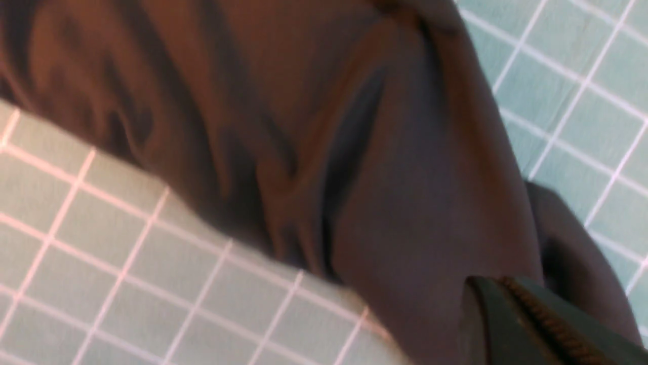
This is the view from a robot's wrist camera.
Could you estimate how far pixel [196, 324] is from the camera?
27.6 cm
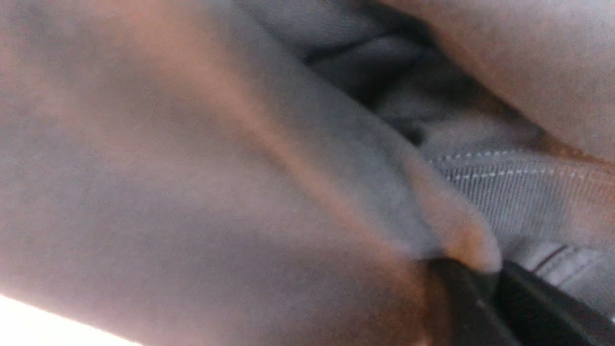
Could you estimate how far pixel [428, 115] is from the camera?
11.6 cm
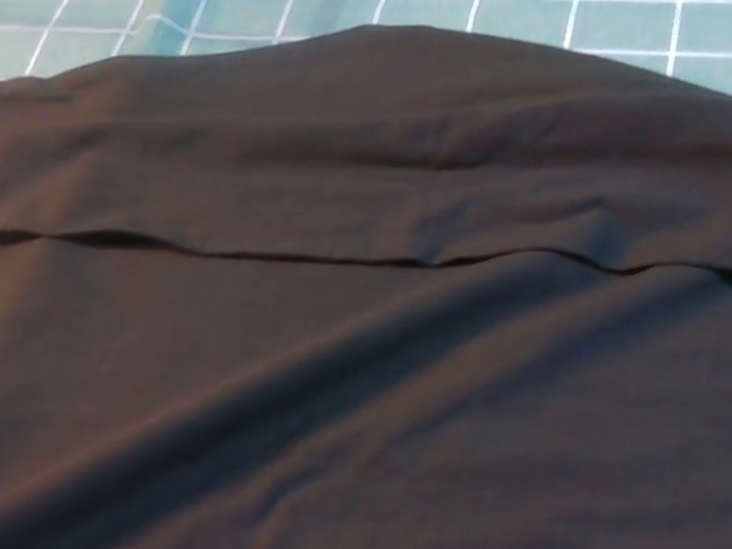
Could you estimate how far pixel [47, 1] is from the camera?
65.1 cm
